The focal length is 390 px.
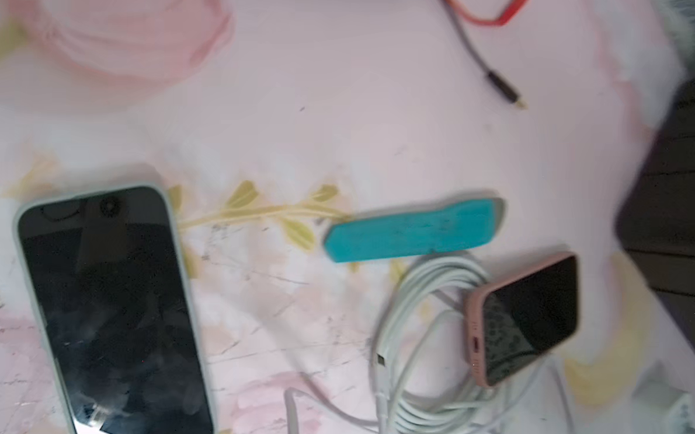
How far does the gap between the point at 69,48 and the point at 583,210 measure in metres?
0.43

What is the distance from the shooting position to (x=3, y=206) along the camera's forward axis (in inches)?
6.33

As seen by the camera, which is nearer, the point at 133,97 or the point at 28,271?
the point at 28,271

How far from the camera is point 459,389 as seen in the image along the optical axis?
34.1 cm

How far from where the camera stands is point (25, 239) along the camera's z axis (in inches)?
6.18

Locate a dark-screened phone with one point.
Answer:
[116,337]

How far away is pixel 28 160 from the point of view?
16.7 cm

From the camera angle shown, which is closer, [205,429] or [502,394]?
[205,429]

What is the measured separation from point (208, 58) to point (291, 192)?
87 mm

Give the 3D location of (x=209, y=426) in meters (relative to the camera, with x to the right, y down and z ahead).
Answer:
(-0.080, 0.115, 0.208)

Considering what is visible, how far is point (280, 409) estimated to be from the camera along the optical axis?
245 mm

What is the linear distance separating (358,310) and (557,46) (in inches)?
10.93

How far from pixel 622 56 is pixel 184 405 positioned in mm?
482

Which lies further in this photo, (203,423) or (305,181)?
(305,181)

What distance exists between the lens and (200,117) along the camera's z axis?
21.6 centimetres

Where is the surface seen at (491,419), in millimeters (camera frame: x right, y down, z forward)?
(122, 168, 362)

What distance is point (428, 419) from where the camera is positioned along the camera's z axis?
30.6cm

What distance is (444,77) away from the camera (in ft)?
1.05
